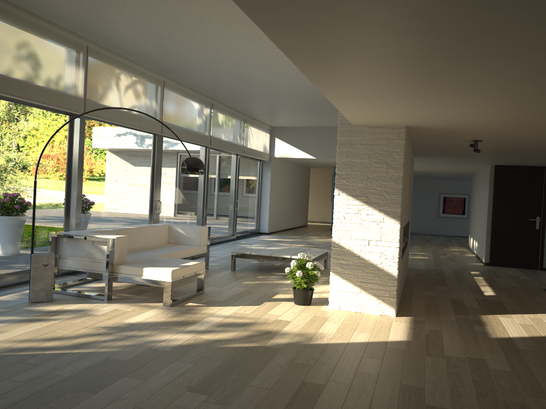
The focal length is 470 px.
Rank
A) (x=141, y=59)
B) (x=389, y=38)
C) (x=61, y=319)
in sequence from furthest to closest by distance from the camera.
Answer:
(x=141, y=59) → (x=61, y=319) → (x=389, y=38)

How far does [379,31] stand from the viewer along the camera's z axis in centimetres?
212

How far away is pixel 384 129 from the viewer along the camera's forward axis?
15.9 ft

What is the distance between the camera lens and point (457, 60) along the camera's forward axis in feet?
8.19

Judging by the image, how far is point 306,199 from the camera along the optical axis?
1749 centimetres

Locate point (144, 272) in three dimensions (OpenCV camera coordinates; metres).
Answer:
(-1.32, 0.77, 4.85)

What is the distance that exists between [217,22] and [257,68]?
1.91 m

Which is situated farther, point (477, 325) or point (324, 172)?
point (324, 172)

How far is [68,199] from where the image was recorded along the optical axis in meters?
6.13

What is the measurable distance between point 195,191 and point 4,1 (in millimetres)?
5018

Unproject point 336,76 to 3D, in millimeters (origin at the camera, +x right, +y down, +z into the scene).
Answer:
(400, -764, 2971)

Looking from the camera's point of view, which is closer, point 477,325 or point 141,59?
point 477,325

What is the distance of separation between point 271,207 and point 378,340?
31.6ft

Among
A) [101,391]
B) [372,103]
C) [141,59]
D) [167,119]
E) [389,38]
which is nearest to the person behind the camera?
[389,38]

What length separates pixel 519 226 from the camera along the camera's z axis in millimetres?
8997

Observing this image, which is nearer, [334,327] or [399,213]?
[334,327]

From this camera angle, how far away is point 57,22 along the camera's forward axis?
5471 millimetres

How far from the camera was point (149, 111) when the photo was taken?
751 centimetres

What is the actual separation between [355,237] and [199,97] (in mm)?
5323

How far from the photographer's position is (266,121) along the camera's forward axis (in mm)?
12368

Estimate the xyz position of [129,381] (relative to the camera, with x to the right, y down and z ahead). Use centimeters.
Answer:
(-89, 113, 291)

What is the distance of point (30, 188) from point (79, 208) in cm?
73

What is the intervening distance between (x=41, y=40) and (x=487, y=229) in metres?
8.12
